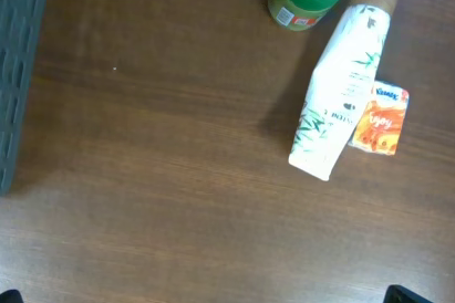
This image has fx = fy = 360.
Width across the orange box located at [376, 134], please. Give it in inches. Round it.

2

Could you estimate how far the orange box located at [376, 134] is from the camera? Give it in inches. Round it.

16

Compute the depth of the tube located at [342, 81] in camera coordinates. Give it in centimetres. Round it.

39

